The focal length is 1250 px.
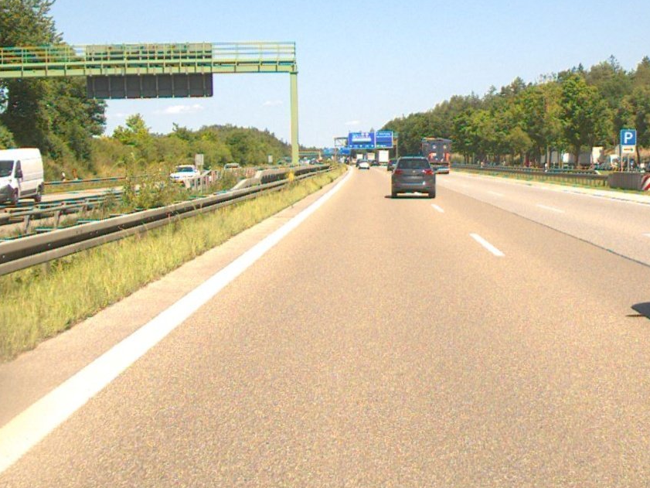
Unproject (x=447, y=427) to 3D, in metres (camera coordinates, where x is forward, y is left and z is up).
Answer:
(7.65, -0.75, -1.06)

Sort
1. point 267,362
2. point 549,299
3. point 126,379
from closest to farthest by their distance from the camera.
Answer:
point 126,379
point 267,362
point 549,299

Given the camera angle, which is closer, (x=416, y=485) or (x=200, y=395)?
(x=416, y=485)

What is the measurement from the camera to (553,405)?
26.9ft

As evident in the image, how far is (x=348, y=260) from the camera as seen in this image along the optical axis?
20184 millimetres

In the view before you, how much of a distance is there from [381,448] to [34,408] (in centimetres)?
253

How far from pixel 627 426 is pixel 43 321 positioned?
18.1ft

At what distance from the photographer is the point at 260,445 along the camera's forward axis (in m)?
7.15

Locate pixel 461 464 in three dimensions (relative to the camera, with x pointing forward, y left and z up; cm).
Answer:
(663, -72, -110)

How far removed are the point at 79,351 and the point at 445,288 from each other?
253 inches

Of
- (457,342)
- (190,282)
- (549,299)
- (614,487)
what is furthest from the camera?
(190,282)

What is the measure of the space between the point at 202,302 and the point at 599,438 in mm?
7653

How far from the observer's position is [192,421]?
7782 mm

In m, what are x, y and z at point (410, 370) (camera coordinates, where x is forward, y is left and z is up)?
(9.58, -0.66, -0.92)

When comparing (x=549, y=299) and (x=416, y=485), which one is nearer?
(x=416, y=485)

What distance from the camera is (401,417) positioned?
777 centimetres

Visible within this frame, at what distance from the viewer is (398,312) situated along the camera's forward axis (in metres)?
13.4

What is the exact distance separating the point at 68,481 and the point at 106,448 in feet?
2.32

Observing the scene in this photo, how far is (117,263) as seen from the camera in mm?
15325

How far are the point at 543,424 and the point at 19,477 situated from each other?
3.07 m

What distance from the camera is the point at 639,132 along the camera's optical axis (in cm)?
6923

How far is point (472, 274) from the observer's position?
18049 mm
